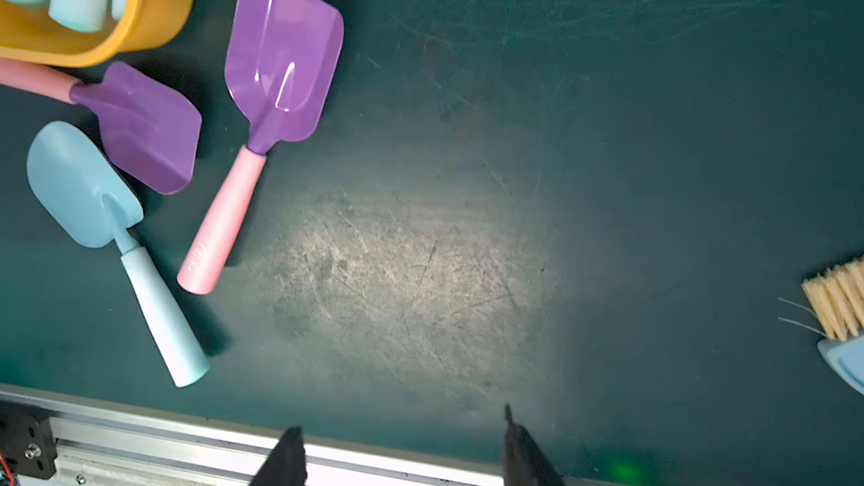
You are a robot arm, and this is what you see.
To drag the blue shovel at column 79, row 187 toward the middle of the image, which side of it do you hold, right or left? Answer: right
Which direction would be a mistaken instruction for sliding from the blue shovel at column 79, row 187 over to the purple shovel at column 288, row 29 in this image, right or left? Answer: left
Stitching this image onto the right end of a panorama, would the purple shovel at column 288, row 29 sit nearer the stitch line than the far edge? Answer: yes
